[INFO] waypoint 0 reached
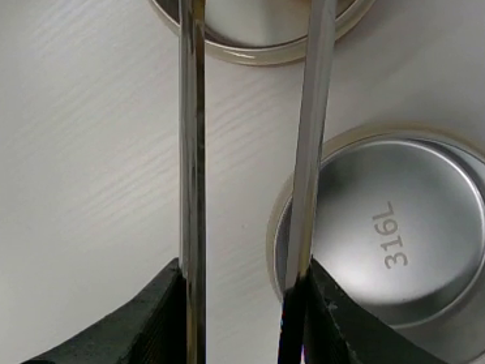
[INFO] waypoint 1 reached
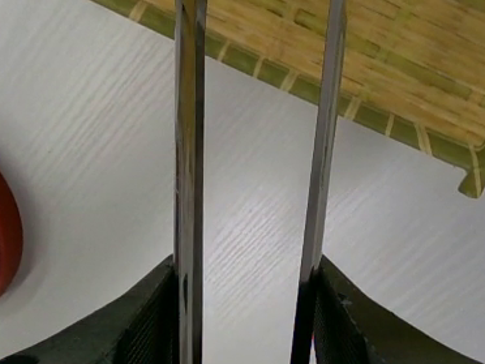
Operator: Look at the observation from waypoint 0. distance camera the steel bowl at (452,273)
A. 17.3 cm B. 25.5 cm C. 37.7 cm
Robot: B
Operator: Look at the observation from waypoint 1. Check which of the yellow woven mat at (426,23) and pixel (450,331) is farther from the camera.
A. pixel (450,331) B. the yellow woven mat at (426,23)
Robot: A
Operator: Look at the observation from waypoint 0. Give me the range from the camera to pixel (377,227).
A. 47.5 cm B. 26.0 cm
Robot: B
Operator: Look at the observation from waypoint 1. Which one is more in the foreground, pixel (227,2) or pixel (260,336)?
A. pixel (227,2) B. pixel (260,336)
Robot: A
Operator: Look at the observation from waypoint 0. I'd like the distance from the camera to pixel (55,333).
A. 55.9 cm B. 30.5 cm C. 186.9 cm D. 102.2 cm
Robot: B
